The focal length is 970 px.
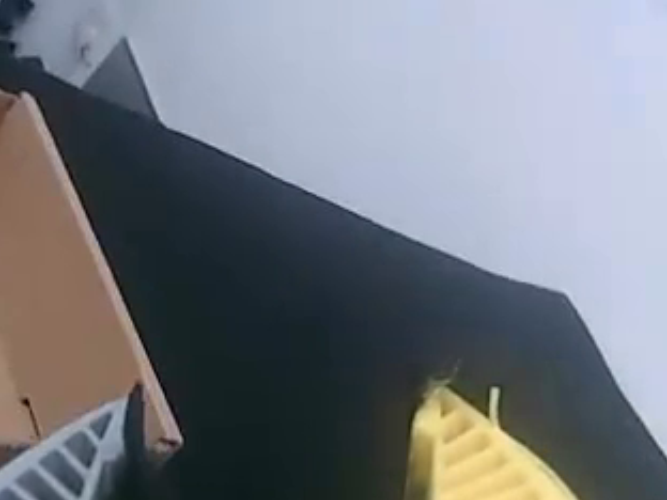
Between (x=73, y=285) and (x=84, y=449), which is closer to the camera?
(x=84, y=449)

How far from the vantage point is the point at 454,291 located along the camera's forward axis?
684 millimetres

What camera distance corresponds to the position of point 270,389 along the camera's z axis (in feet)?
1.412

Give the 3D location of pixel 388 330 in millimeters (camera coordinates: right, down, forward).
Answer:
(31, 46, 566)

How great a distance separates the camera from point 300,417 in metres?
0.432

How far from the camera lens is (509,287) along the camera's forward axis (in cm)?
77.7

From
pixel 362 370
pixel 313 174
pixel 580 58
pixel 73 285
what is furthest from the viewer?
pixel 313 174

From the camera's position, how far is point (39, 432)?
0.310m

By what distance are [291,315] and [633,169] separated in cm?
43.6

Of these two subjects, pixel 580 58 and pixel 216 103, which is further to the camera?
pixel 216 103

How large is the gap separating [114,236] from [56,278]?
109mm

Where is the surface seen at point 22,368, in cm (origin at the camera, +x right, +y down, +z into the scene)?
(-10.5, 4.0, 32.2)

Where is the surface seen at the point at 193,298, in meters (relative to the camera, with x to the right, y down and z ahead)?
(-0.064, 0.022, 0.440)

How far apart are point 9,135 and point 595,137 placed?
0.612m

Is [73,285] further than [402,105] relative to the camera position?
No

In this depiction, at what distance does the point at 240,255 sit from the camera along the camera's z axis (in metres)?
0.505

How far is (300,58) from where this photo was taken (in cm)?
116.8

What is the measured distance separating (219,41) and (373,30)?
0.977ft

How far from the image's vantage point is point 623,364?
0.793 meters

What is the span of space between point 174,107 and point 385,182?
1.485ft

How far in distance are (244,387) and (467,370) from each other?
22.1cm

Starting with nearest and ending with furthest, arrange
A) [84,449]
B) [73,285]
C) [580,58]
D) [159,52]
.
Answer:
[84,449]
[73,285]
[580,58]
[159,52]

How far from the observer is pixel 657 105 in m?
0.824
